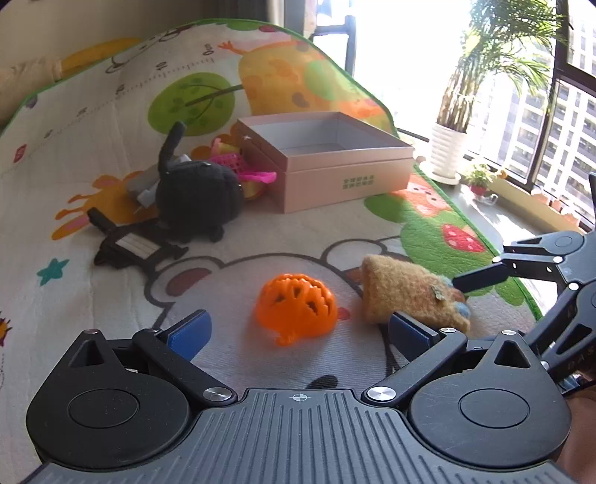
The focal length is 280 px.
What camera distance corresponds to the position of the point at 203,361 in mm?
163

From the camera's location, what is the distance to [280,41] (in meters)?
0.494

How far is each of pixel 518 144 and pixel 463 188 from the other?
1.983 feet

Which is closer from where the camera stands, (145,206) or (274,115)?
(145,206)

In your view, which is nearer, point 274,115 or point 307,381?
point 307,381

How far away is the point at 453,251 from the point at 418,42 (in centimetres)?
254.8

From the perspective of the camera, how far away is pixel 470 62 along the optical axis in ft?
4.206

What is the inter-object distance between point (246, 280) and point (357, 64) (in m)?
3.001

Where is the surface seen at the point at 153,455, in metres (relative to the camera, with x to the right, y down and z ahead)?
(-0.027, 0.039, 0.035)

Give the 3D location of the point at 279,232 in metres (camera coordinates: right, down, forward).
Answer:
(-0.020, -0.014, 0.286)

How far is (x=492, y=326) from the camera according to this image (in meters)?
0.190

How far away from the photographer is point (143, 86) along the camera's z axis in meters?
0.417

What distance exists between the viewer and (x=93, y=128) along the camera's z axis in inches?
15.25

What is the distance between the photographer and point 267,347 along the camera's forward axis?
6.97 inches

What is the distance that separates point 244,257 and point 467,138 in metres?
1.928

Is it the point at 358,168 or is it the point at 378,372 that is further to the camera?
the point at 358,168

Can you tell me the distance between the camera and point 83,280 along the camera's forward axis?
0.206 metres
